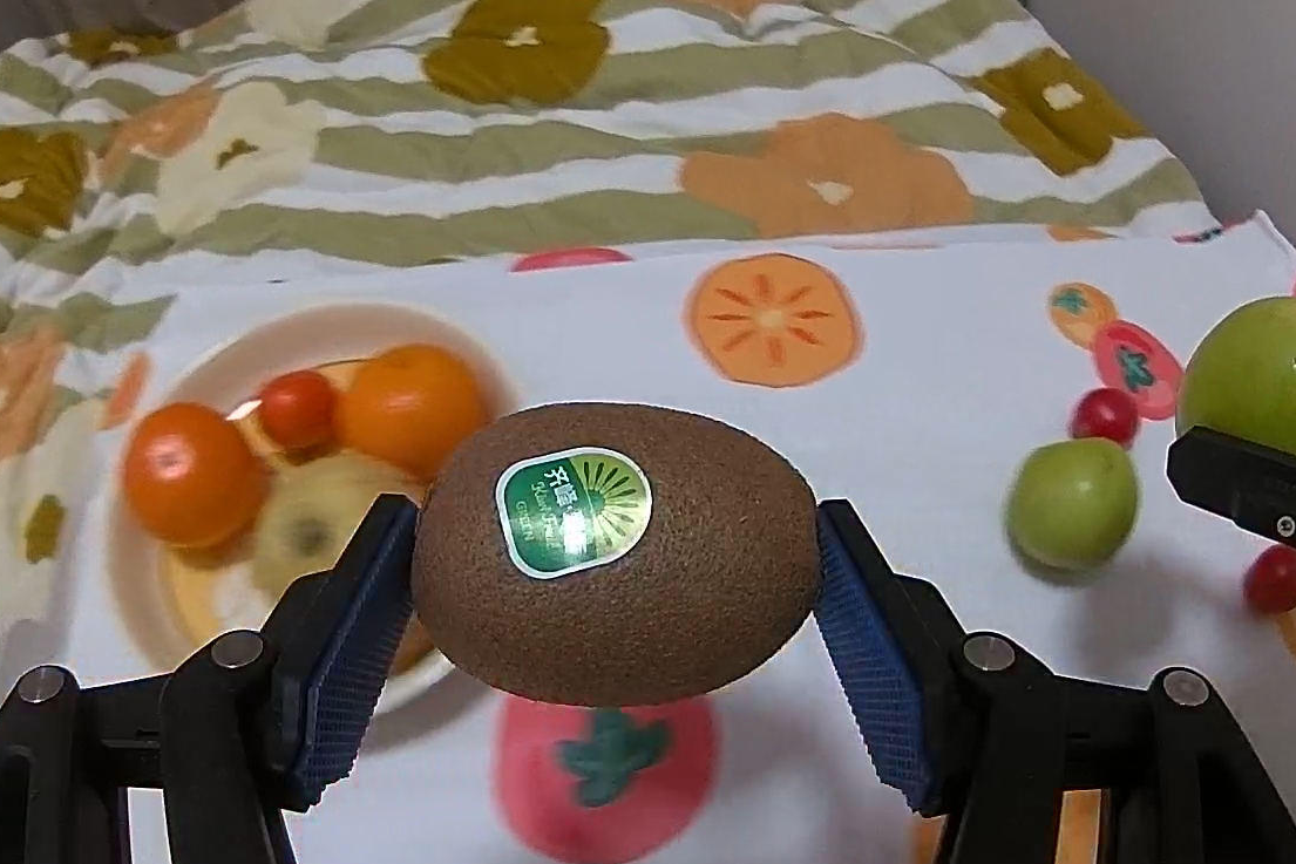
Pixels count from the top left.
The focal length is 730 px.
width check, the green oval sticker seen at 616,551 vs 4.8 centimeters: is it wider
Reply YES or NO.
NO
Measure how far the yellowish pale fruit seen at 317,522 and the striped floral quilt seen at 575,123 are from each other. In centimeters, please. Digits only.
63.9
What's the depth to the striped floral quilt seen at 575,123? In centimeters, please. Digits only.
77.7
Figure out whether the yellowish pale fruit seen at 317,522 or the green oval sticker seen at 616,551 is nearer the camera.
green oval sticker
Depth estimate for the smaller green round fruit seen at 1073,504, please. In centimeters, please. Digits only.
21.1
